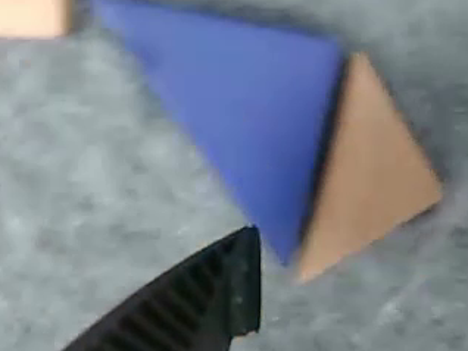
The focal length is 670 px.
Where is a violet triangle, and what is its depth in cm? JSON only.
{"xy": [239, 93], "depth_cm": 12.7}
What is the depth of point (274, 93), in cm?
12.7
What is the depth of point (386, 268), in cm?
14.6
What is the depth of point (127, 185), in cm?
13.9
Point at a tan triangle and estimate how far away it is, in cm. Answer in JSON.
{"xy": [371, 169], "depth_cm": 13.0}
